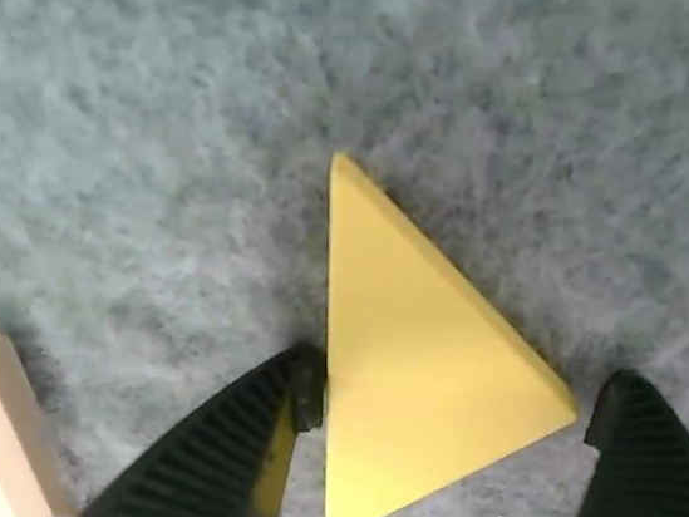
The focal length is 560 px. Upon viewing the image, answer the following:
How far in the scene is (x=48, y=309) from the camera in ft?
0.38

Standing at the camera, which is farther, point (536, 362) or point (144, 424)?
point (144, 424)

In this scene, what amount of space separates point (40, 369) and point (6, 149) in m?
0.05

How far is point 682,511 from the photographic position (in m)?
0.08

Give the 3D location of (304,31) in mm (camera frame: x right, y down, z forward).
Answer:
(-6, -34, 85)

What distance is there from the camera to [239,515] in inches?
3.20

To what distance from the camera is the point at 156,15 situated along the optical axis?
86 mm

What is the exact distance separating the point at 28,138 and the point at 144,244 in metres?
0.03

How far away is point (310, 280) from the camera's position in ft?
0.36

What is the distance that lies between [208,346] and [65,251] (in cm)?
3.3

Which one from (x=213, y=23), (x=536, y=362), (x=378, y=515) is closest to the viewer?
(x=213, y=23)

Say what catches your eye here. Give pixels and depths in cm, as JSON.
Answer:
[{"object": "yellow triangle", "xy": [403, 343], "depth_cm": 10.6}]

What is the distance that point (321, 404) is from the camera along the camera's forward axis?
0.12 metres

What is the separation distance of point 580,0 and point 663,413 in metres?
0.07

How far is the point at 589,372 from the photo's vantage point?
115 mm

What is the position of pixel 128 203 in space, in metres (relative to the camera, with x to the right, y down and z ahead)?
(-0.038, -0.010, 0.102)

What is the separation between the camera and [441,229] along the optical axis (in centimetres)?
10.0
